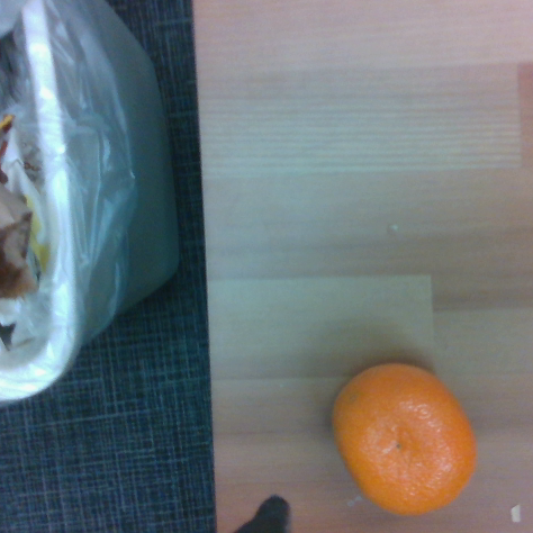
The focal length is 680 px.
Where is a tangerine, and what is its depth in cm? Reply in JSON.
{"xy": [401, 428], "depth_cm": 23.9}
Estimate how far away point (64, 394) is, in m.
0.770
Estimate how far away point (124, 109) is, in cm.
43.7
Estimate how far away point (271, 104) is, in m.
0.287
